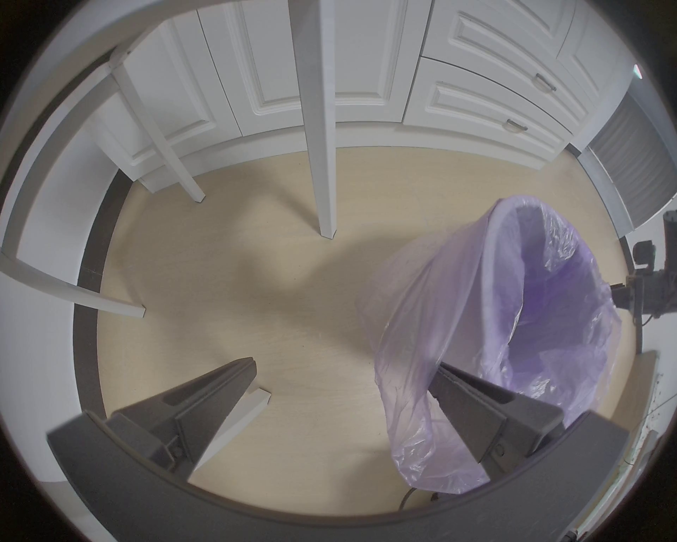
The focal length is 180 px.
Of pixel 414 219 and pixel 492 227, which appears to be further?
pixel 414 219

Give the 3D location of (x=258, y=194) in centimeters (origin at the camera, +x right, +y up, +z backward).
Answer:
(-19.3, 18.6, -40.1)

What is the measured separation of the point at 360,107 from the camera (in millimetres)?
332

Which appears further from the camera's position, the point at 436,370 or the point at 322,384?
the point at 322,384

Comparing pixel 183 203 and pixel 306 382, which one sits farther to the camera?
pixel 183 203

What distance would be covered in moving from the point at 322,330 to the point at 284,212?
26.1 centimetres

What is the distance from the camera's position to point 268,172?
16.76 inches

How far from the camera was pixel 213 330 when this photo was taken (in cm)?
30.2

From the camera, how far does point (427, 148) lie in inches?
18.46

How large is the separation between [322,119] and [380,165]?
35.2cm

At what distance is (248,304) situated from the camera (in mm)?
320

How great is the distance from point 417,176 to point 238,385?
534 millimetres

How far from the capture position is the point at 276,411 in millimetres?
261

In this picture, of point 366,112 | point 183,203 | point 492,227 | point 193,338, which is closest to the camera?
point 492,227

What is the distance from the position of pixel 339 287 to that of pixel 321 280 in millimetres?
36

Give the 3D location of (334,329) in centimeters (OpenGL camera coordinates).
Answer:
(-0.7, -10.0, -30.8)

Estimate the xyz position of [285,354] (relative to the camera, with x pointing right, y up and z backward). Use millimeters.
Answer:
(-92, -142, -294)

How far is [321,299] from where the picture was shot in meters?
0.325

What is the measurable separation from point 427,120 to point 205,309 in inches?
27.24

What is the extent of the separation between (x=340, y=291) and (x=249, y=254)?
0.200 m

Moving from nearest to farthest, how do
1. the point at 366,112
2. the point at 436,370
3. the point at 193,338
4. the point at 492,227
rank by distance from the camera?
the point at 436,370, the point at 492,227, the point at 193,338, the point at 366,112

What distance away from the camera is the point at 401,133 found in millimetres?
415

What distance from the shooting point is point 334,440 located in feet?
0.805
